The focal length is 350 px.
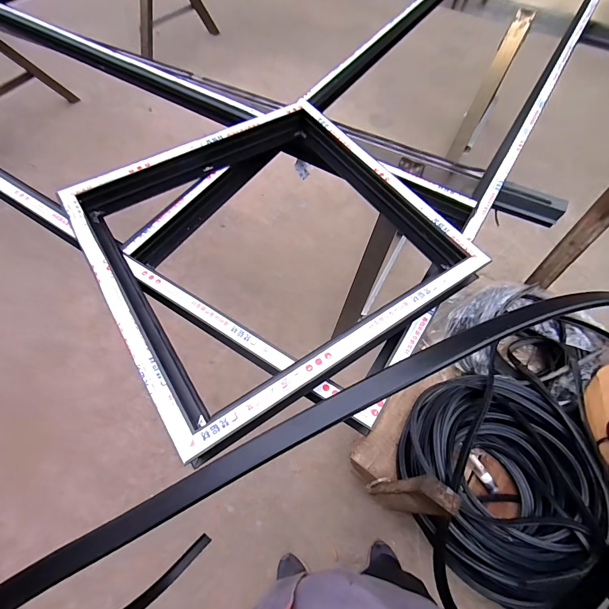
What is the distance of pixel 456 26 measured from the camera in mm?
1738

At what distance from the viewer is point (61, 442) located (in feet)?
4.369

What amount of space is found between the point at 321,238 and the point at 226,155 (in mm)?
968

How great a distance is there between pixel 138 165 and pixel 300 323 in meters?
0.982

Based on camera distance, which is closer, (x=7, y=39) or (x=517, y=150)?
(x=517, y=150)

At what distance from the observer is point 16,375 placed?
1602mm

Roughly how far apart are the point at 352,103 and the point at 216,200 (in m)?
1.727

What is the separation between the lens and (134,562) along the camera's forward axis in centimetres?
111.0

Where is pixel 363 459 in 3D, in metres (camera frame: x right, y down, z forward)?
(0.187, 0.490, 1.111)

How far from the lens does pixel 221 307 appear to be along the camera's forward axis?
5.142ft

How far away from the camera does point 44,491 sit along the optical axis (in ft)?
4.032

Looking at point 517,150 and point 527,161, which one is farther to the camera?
point 527,161

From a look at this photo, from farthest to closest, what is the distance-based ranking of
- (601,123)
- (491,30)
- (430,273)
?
(601,123) > (491,30) > (430,273)

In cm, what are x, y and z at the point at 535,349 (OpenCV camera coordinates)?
(85.5, 16.8, 129.4)

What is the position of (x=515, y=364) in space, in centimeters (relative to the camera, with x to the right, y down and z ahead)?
(72.0, 20.5, 119.6)

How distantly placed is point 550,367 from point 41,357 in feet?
6.921

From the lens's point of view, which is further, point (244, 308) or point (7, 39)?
point (7, 39)

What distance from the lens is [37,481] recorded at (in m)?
1.248

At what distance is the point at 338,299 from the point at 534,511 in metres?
1.027

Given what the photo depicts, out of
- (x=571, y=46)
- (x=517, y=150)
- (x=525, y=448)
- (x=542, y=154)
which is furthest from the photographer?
(x=542, y=154)

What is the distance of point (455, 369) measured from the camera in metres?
1.272

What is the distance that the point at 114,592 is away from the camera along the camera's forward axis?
1073 millimetres

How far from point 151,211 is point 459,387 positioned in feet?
3.360
